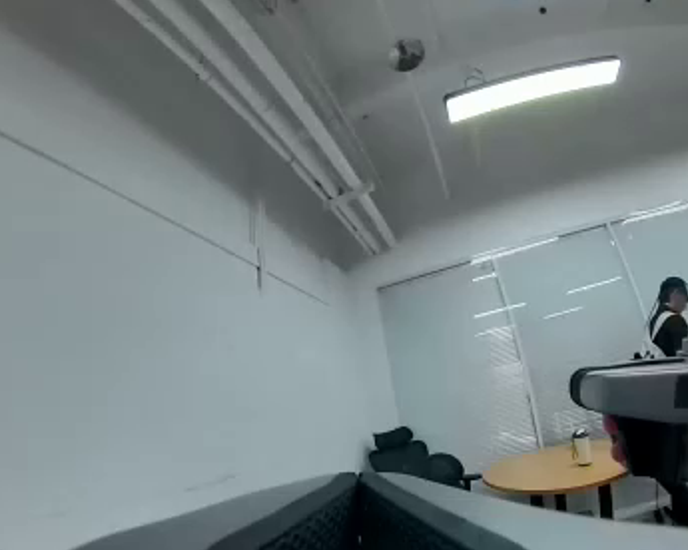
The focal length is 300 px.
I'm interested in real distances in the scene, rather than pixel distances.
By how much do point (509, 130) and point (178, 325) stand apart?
315.2 cm

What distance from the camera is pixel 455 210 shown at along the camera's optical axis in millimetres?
2650

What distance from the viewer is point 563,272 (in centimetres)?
206.4

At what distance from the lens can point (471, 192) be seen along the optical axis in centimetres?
262.6

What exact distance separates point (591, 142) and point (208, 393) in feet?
11.437

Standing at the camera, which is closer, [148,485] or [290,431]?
[148,485]

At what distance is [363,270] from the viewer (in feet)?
9.413

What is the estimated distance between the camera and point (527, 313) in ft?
6.892

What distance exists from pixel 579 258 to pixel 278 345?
2.338 m

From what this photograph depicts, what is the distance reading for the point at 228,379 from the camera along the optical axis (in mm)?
1173

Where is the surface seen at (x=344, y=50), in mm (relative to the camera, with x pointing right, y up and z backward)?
(-16, 1573, -1915)

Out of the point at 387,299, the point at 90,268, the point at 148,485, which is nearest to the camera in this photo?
the point at 148,485

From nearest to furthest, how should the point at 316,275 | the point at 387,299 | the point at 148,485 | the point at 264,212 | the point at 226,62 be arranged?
the point at 148,485
the point at 226,62
the point at 264,212
the point at 316,275
the point at 387,299

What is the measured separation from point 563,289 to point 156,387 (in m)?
2.619

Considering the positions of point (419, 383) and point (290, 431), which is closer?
point (290, 431)

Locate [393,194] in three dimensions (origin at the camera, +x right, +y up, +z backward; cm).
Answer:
(48.7, 81.1, -297.3)

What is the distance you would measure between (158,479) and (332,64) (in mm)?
2529

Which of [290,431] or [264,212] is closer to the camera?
[290,431]

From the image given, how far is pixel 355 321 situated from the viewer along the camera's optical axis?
2711 millimetres

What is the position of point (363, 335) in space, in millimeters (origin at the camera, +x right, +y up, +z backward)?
(177, -543, -2643)

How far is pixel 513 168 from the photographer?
2.513m

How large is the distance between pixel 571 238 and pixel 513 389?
1330 mm

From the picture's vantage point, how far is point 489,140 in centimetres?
267.4
